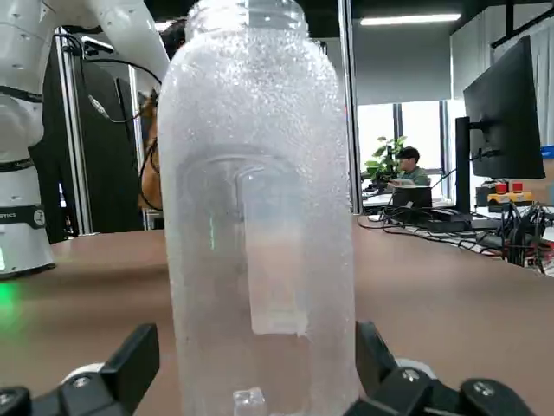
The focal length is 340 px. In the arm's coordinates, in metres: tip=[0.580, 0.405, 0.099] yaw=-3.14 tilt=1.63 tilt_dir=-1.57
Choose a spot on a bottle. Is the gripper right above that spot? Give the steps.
Bottle: pixel (260, 217)
Where the gripper would land: below the picture
Gap right in the picture ~ 0.005 m
Gap up in the picture ~ -0.020 m (as if seen from straight overhead; perspective puts the point's pixel above the landing spot)
Picture right, in the arm's axes = (cos(yaw), sin(yaw)) = (cos(-3.14), sin(-3.14)) = (-1.000, -0.002)
Picture up, in the arm's axes = (-sin(yaw), cos(yaw)) = (0.002, -1.000)
Move = gap right * picture right + gap up * picture up = 0.005 * (-1.000, -0.002) + (-0.020) * (0.002, -1.000) = (-0.005, 0.020) m
New position = tip + move = (0.580, 0.405) + (-0.005, 0.020) = (0.575, 0.425) m
Distance to move = sqrt((-0.005)**2 + 0.020**2) = 0.021 m
Lined up (within 0.02 m)? 0.021 >= 0.02, so no
